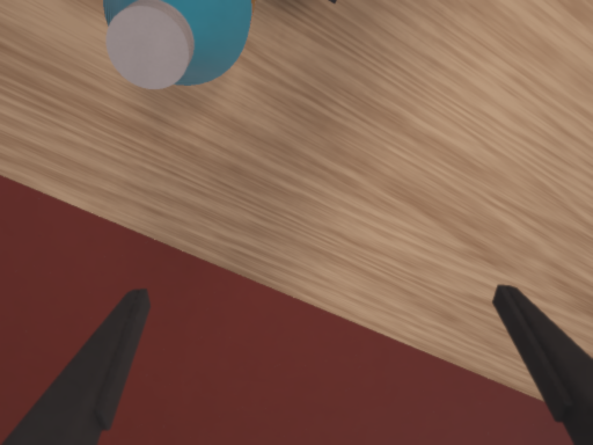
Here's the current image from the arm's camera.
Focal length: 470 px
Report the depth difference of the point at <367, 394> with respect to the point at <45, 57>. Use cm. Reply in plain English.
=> The point at <367, 394> sits 149.8 cm further back.
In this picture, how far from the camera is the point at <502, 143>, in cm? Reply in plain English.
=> Estimated at 42.0 cm.
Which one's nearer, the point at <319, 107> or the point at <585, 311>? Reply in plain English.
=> The point at <319, 107> is closest.
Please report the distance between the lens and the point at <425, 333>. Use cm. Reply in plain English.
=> I'd estimate 56.2 cm.
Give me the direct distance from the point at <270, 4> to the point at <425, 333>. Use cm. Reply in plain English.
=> It comes to 40.3 cm.
